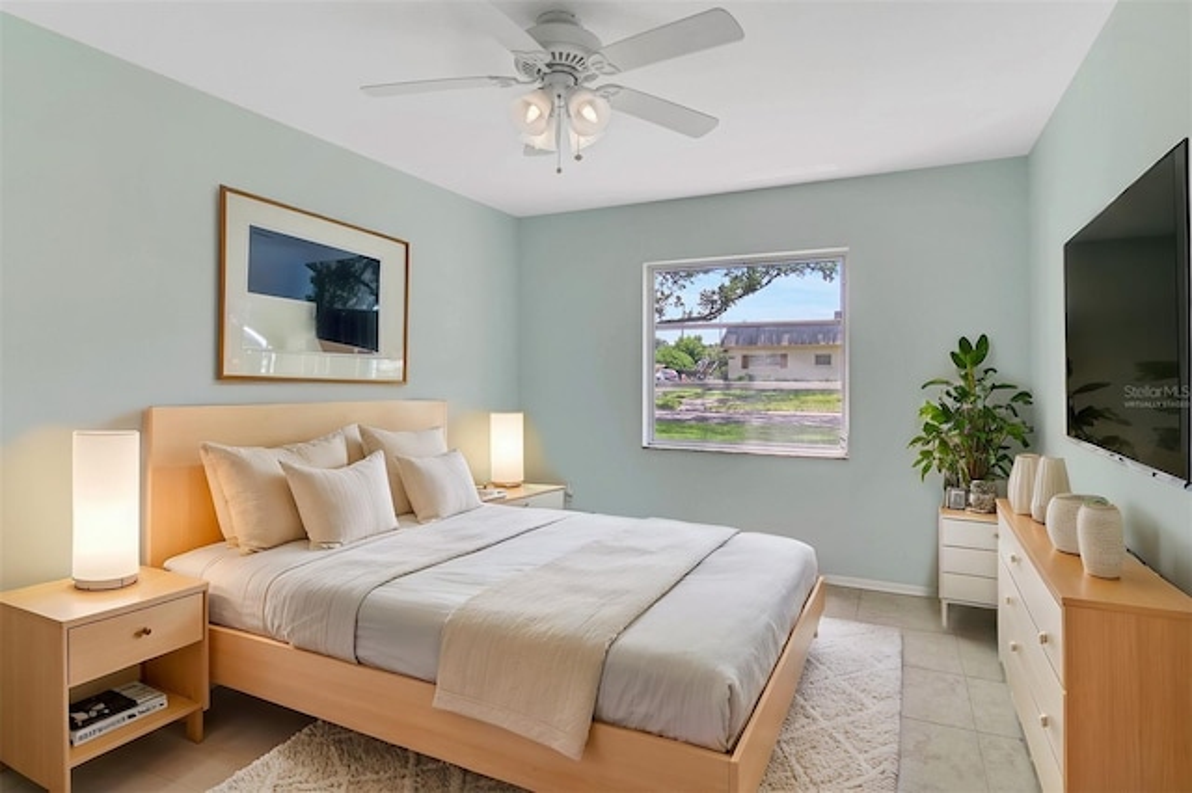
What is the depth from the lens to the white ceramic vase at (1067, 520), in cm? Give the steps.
Edges: (1048, 503), (1108, 503)
True span across the line of sight ≈ 19.7 cm
Span in the image = 1108 − 1048 = 60 px
Focal length ≈ 650 px
Distance from the camera = focal length × true span ÷ span in the image = 650 × 19.7 ÷ 60 = 213.4 cm
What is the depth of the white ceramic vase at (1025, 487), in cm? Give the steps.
Edges: (1026, 452), (1017, 514)
True span across the line of sight ≈ 27.6 cm
Span in the image = √((1026 − 1017)² + (514 − 452)²) = 63 px
Distance from the camera = focal length × true span ÷ span in the image = 650 × 27.6 ÷ 63 = 284.8 cm
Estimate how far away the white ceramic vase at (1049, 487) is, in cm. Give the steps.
Edges: (1051, 456), (1041, 523)
True span across the line of sight ≈ 27.0 cm
Span in the image = √((1051 − 1041)² + (523 − 456)²) = 68 px
Distance from the camera = focal length × true span ÷ span in the image = 650 × 27.0 ÷ 68 = 258.1 cm
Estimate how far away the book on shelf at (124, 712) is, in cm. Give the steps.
Edges: (69, 737), (166, 694)
True span across the line of sight ≈ 37.2 cm
Span in the image = √((166 − 69)² + (737 − 694)²) = 106 px
Distance from the camera = focal length × true span ÷ span in the image = 650 × 37.2 ÷ 106 = 228.1 cm
